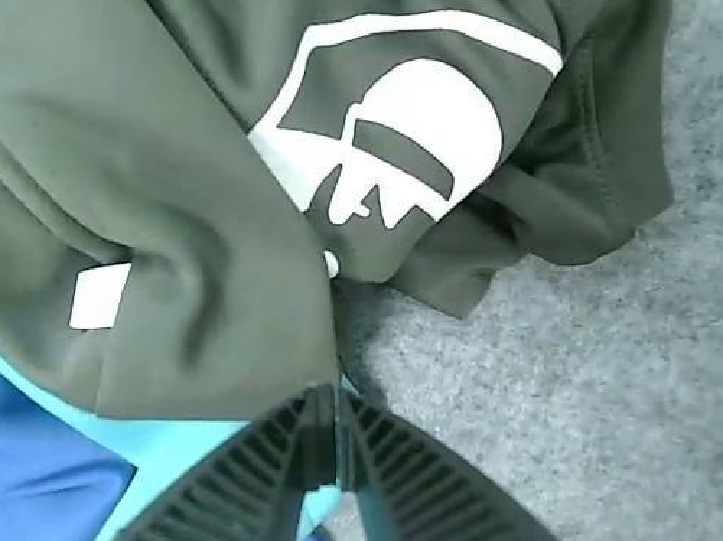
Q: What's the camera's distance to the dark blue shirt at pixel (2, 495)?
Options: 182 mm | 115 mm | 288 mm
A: 182 mm
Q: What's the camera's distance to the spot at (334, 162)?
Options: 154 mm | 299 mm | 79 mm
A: 154 mm
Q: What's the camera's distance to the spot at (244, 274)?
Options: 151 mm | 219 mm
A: 151 mm
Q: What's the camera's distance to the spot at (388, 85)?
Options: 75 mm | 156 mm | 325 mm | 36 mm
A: 156 mm
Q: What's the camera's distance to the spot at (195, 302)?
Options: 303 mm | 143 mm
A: 143 mm
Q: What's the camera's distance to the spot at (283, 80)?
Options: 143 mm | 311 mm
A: 143 mm
